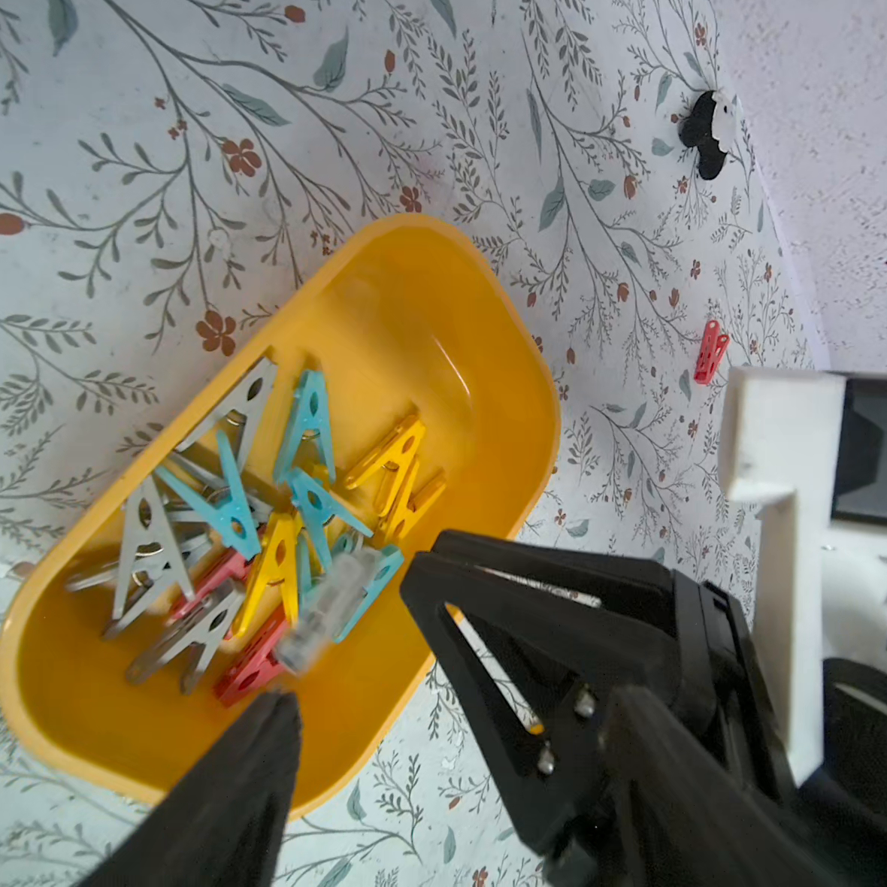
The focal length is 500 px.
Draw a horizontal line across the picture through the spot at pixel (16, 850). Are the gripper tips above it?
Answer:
Yep.
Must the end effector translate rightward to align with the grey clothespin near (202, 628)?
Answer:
nope
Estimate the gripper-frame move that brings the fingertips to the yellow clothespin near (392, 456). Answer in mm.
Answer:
Move the gripper 41 mm to the left, 51 mm down and 185 mm forward.
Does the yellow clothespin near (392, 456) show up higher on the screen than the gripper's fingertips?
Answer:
Yep.
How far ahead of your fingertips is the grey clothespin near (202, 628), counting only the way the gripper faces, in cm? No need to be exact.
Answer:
10 cm ahead.
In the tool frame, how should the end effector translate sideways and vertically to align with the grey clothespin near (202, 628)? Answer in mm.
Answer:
To line the gripper up with the grey clothespin near (202, 628) in its own frame, it should move 118 mm to the left and 90 mm down.
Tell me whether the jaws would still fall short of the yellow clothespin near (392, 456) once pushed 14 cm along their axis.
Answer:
yep
